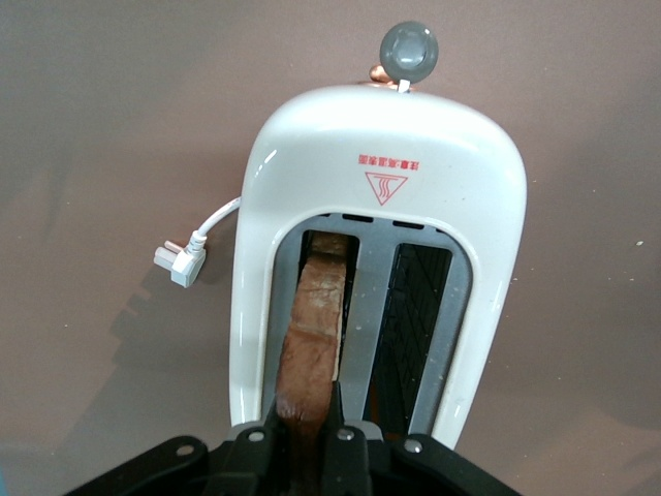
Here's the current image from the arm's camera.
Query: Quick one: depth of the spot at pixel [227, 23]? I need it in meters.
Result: Approx. 0.291 m.
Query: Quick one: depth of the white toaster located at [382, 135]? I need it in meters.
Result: Approx. 0.157 m.
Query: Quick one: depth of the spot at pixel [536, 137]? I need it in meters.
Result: Approx. 0.310 m.
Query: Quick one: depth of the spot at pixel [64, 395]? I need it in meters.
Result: Approx. 0.418 m.
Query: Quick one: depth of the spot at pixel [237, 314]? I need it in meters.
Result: Approx. 0.190 m.
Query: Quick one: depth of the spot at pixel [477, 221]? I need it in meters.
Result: Approx. 0.167 m.
